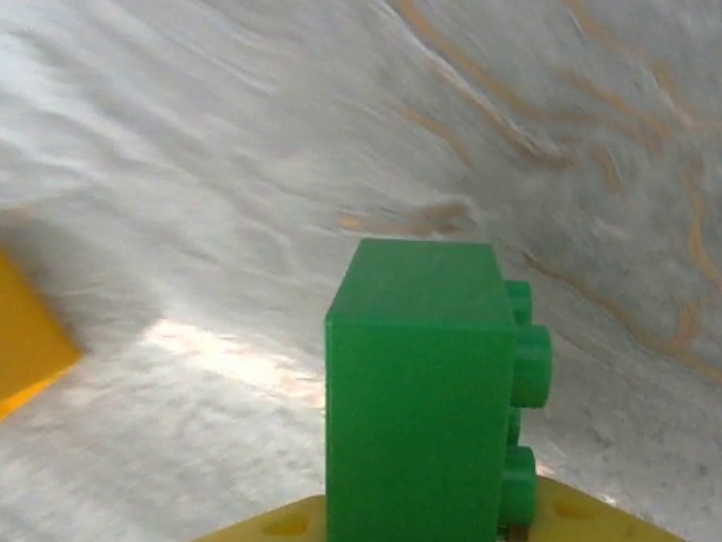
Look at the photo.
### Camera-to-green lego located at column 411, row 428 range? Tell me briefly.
Estimated at 6.5 cm.

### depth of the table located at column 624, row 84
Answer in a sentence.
Its depth is about 10.2 cm.

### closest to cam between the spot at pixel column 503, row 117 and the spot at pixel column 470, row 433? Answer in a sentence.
The spot at pixel column 470, row 433 is closer to the camera.

